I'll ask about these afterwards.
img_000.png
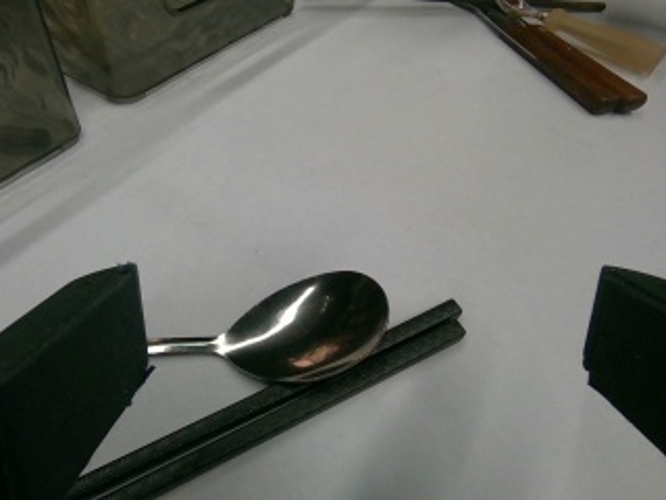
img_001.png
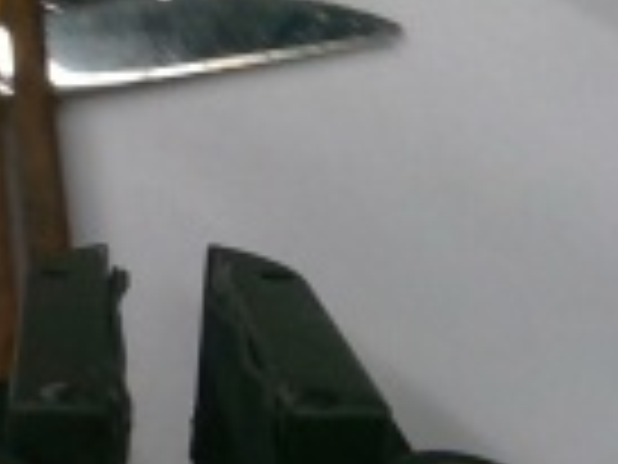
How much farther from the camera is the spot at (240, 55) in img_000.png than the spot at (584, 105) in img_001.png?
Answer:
86 millimetres.
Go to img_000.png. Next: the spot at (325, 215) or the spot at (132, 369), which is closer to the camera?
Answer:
The spot at (132, 369).
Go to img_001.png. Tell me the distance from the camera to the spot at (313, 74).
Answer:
163 millimetres.
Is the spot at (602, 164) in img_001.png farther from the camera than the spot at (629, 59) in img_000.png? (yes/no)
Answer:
No.
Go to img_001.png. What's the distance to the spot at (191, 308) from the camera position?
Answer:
144 millimetres.
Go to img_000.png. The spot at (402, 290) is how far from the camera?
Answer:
166 millimetres.
